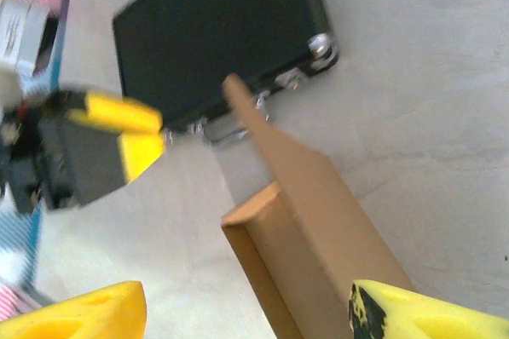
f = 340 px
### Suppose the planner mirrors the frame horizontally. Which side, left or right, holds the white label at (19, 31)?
right

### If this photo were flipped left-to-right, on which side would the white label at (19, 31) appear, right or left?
right

